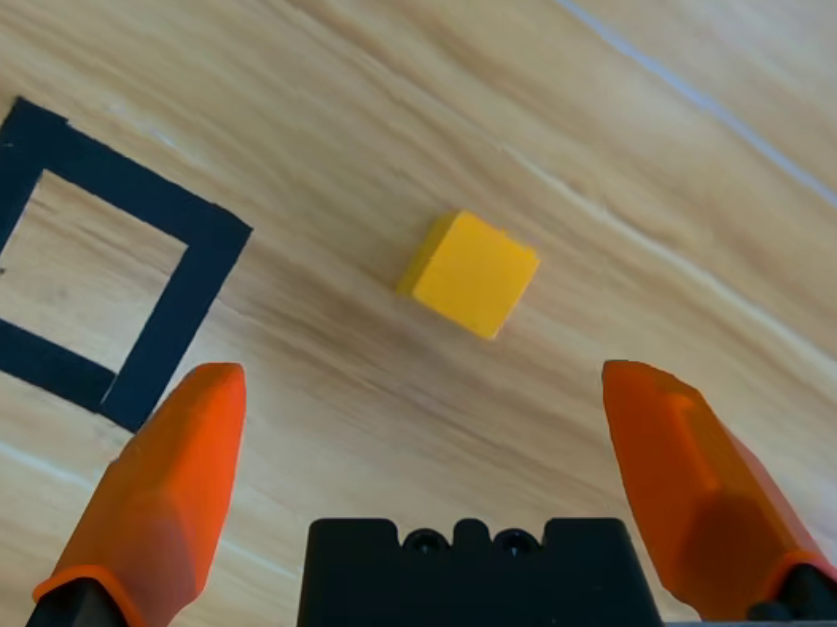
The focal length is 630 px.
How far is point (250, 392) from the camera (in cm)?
27.5
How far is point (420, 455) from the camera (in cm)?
29.2
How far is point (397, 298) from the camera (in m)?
0.280
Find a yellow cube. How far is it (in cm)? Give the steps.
Pixel: (471, 272)
Edges: (444, 315), (496, 229)
Span in the image = √((496 - 444)² + (315 - 229)²) = 100 px
Real span ≈ 3.9 cm
Distance = focal length · real span / span in the image = 630 · 3.9 / 100 = 24.6 cm
